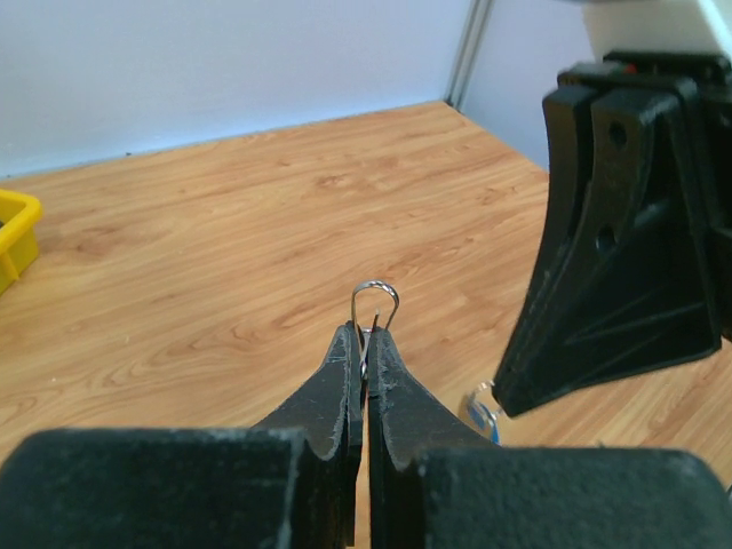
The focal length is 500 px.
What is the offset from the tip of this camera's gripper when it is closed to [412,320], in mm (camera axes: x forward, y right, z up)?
(373, 49, -30)

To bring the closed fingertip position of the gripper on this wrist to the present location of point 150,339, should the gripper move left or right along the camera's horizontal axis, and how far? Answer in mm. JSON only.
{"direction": "left", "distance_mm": 197}

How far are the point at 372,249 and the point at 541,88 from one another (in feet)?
1.614

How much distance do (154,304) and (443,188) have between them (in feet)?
1.419

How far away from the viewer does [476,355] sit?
1.649 feet

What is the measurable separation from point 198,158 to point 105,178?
12.2cm

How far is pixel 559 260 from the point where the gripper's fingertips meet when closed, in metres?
0.080

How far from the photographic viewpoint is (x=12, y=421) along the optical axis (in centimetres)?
37.6

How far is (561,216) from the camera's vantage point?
0.586 feet

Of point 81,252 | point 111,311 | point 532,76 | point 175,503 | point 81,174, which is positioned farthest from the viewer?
point 532,76

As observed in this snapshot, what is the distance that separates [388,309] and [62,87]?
1.525 feet

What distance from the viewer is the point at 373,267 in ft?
1.881

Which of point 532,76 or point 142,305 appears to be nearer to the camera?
point 142,305

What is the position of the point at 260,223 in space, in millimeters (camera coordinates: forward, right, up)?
(598, -127, 61)

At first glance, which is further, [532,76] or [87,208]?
[532,76]

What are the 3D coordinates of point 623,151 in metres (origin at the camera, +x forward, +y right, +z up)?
(0.141, 0.074, 0.035)

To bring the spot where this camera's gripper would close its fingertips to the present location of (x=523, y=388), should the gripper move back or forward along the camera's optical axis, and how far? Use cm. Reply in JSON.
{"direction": "forward", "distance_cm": 3.8}

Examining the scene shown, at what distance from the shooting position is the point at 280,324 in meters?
0.489

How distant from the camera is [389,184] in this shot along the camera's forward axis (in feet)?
2.319

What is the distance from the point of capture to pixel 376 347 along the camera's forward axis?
0.404 ft

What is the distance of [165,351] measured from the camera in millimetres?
444

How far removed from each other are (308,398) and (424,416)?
22 mm

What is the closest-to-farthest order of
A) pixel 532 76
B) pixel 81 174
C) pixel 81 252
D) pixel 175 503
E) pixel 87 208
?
pixel 175 503, pixel 81 252, pixel 87 208, pixel 81 174, pixel 532 76

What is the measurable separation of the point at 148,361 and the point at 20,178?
326mm

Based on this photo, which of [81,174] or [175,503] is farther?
[81,174]

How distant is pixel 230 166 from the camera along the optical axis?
67.6cm

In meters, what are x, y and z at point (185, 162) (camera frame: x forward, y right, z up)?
(0.664, -0.242, 0.149)
